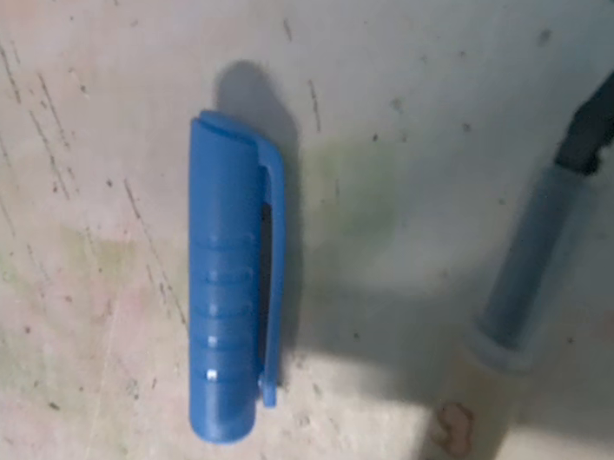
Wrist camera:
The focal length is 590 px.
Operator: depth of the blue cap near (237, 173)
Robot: Estimated at 0.103m.
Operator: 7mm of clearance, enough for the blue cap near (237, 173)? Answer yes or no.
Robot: No
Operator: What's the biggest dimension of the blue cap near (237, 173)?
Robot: around 0.058m
